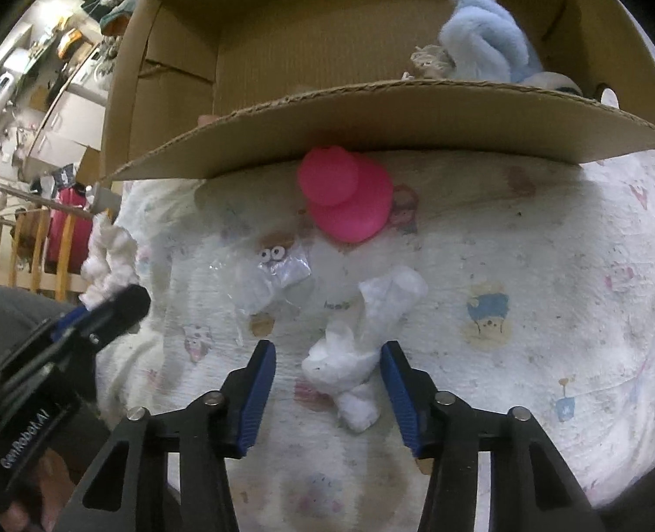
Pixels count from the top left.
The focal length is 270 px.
camera depth of the pink rubber duck located at column 344, row 196: 11.4 centimetres.
the spot at column 218, row 418 z-depth: 6.9 centimetres.
depth at the crumpled white tissue wad located at column 361, row 357: 10.9 centimetres.
measured depth of the spot at column 551, row 294: 8.9 centimetres.
